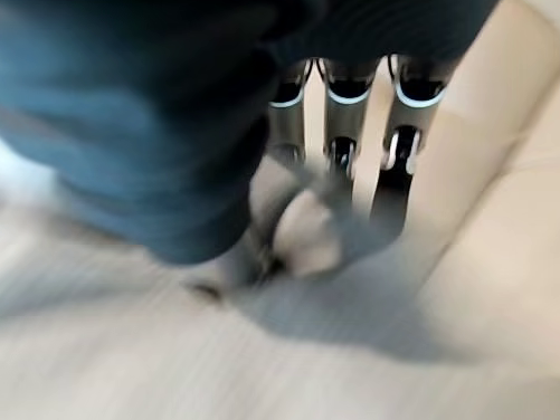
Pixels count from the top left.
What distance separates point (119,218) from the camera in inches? roughly 3.0 inches
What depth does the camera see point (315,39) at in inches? roughly 2.9 inches
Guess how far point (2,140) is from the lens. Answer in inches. roughly 2.6 inches
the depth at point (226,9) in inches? roughly 2.0 inches
